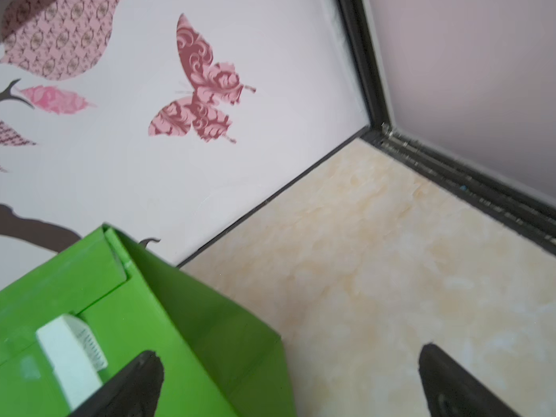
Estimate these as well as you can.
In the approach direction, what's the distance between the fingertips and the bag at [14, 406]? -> Around 0.026 metres
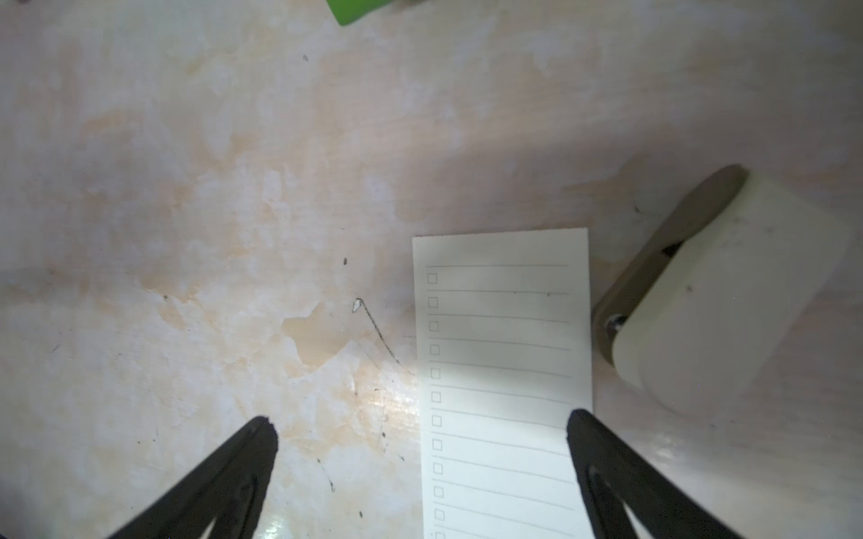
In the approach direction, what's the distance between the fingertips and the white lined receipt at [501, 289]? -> Around 0.048 metres
